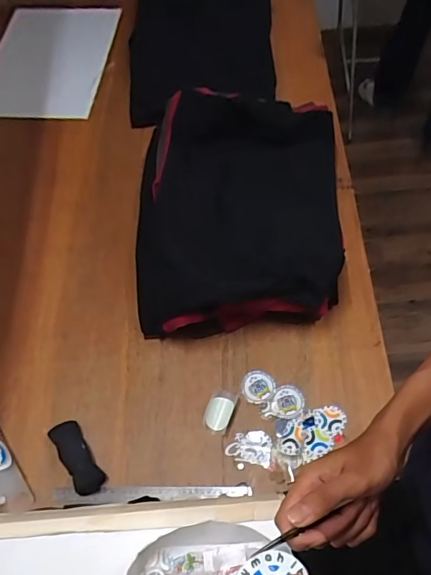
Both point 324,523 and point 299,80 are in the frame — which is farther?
point 299,80

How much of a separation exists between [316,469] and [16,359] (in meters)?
0.698

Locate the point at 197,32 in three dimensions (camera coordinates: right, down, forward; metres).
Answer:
(-0.027, -0.690, 1.554)

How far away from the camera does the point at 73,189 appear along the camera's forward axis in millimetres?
1062

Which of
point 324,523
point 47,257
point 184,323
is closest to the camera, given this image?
point 324,523

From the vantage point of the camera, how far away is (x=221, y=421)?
2.448ft

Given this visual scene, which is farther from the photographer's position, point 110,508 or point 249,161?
point 249,161

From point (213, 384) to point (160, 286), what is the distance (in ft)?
0.610

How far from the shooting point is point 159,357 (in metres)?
0.843

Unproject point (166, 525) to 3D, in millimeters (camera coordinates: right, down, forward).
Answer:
(-63, 294, 515)

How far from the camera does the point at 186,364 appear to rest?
831mm

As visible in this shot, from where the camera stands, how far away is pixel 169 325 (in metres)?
0.792

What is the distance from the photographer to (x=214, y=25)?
1534mm

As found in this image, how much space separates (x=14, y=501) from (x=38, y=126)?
0.873 m

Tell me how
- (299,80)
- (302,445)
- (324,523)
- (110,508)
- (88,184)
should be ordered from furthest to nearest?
1. (299,80)
2. (88,184)
3. (302,445)
4. (110,508)
5. (324,523)

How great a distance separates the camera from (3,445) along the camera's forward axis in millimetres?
758

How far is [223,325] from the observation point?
2.691 ft

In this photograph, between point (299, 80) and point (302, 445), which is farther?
point (299, 80)

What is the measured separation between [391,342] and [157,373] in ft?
3.552

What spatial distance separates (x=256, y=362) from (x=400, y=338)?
40.04 inches

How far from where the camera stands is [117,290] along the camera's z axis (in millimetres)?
948

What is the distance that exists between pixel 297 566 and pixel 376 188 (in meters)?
1.957

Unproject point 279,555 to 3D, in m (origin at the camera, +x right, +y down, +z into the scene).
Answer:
(0.045, 0.200, 0.297)
